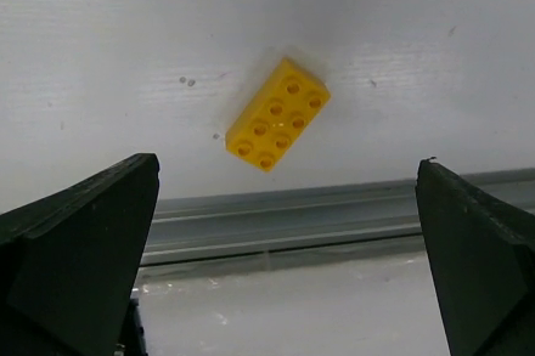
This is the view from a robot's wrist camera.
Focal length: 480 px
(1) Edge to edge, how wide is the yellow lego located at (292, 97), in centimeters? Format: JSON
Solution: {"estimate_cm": 3.4}
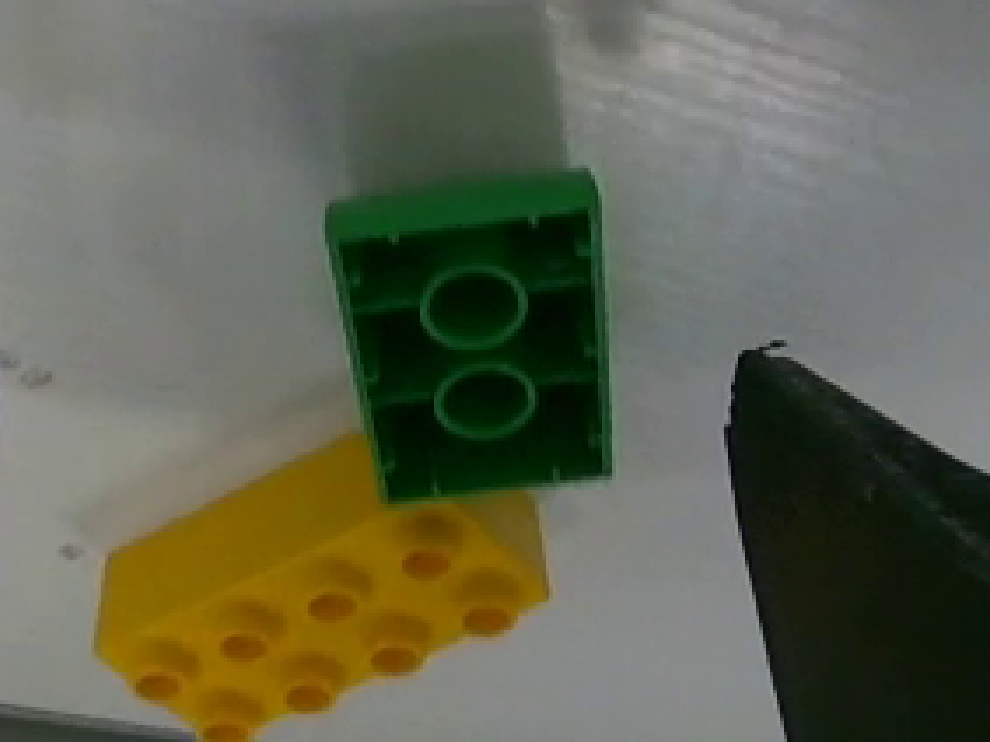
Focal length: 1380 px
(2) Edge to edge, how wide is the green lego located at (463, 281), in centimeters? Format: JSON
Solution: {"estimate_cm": 3.1}
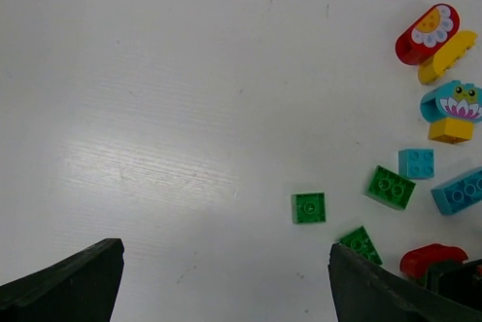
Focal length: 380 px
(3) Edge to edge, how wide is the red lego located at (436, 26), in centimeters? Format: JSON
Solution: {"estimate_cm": 3.8}
